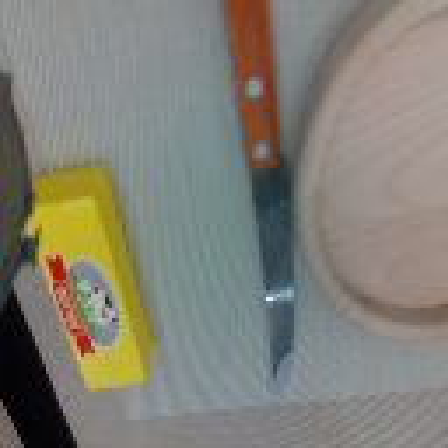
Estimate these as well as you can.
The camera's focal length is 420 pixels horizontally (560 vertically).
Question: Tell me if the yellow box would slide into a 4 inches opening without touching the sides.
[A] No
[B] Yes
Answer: B

